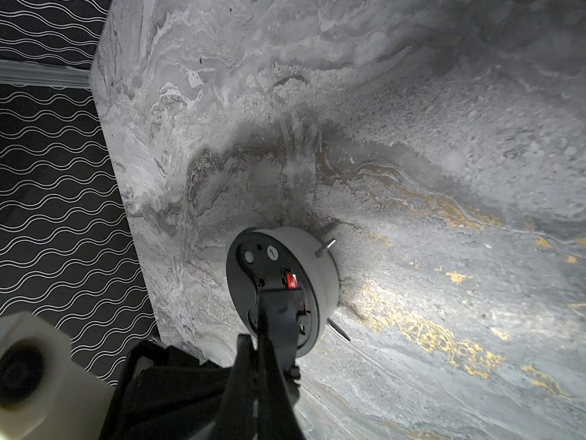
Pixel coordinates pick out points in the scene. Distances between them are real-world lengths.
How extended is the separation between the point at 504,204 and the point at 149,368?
0.224 metres

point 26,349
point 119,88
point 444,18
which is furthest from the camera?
point 119,88

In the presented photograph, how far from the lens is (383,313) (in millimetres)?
230

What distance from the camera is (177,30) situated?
30.8 cm

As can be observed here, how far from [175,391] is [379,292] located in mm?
173

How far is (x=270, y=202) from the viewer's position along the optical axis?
28.1cm

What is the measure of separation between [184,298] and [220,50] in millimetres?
427

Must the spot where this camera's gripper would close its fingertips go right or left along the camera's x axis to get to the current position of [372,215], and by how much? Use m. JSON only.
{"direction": "right", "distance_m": 0.077}

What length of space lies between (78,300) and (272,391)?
2.543 ft

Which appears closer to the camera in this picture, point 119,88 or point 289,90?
point 289,90

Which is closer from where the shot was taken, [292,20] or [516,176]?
[516,176]

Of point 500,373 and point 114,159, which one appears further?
point 114,159

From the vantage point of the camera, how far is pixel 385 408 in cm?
25.4

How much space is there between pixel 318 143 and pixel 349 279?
12.2 centimetres

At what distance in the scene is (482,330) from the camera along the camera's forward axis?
0.623ft

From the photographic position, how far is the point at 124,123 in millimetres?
484

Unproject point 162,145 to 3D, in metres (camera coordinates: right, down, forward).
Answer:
(-0.229, -0.122, 0.402)

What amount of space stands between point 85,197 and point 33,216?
11.7cm

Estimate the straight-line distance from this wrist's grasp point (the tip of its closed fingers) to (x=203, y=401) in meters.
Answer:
0.068

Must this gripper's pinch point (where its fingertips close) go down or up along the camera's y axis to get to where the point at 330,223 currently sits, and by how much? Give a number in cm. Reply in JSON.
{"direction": "up", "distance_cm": 4.6}

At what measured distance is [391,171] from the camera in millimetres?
198

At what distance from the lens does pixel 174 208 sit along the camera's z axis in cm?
42.9

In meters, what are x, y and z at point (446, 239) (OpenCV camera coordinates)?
(0.105, 0.012, 0.189)

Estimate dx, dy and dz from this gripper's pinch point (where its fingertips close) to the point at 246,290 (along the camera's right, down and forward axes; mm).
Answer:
(-37, 21, 161)

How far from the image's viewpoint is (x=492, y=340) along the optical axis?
188mm

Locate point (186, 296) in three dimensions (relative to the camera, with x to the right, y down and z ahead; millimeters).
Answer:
(-222, 148, 487)

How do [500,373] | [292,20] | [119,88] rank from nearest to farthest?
[500,373] → [292,20] → [119,88]
